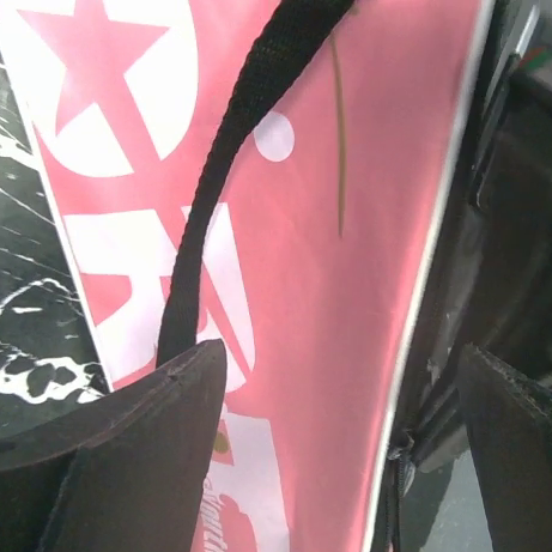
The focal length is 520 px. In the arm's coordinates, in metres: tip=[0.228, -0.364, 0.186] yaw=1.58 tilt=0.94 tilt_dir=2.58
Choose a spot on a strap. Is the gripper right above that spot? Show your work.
Strap: pixel (270, 56)
Where the gripper would land: (242, 319)
Error right in the image ≈ -0.005 m (as if seen from straight overhead; perspective puts the point's pixel right of the landing spot)
Error up in the image ≈ 0.087 m
Image right, in the arm's axes = (cos(yaw), sin(yaw)) = (cos(1.58), sin(1.58)) = (-0.009, 1.000)
Image up, in the arm's axes = (-sin(yaw), cos(yaw)) = (-1.000, -0.009)
Move = error right * image right + error up * image up = -0.005 * (-0.009, 1.000) + 0.087 * (-1.000, -0.009) = (-0.087, -0.006) m
New position = tip + move = (0.228, -0.364) + (-0.087, -0.006) = (0.141, -0.370) m
Length of the move = sqrt((-0.087)^2 + (-0.006)^2) = 0.087 m
Lined up (within 0.02 m)? 0.087 >= 0.02, so no
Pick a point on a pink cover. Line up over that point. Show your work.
Pink cover: pixel (298, 204)
Where the gripper would land: (242, 319)
Error right in the image ≈ 0.005 m
Error up in the image ≈ 0.043 m
Image right, in the arm's axes = (cos(yaw), sin(yaw)) = (cos(1.58), sin(1.58)) = (-0.009, 1.000)
Image up, in the arm's axes = (-sin(yaw), cos(yaw)) = (-1.000, -0.009)
Move = error right * image right + error up * image up = 0.005 * (-0.009, 1.000) + 0.043 * (-1.000, -0.009) = (-0.043, 0.005) m
New position = tip + move = (0.228, -0.364) + (-0.043, 0.005) = (0.185, -0.359) m
Length of the move = sqrt((-0.043)^2 + 0.005^2) = 0.043 m
Lined up to begin with (within 0.02 m)? 0.043 >= 0.02, so no
